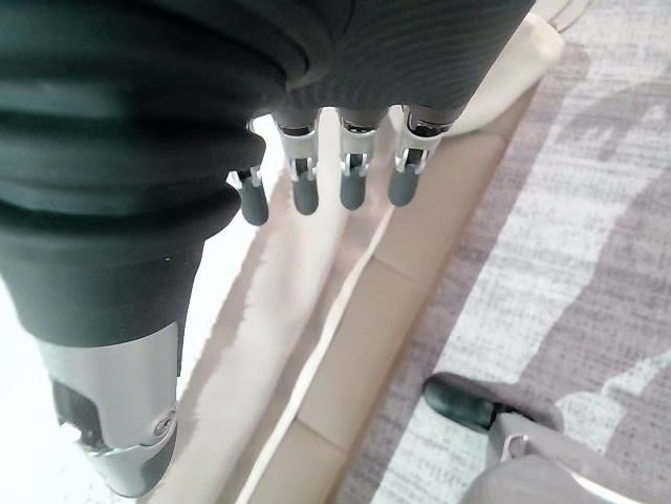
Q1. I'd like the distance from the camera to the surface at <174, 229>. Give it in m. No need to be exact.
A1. Around 0.06 m.

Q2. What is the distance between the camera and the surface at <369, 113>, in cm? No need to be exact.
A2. 12 cm, roughly.

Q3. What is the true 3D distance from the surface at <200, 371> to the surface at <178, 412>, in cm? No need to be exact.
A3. 4 cm

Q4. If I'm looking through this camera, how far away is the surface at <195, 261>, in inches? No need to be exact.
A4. It's roughly 3 in from the lens.

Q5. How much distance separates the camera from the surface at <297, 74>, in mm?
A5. Around 72 mm.

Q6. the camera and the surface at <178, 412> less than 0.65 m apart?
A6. yes

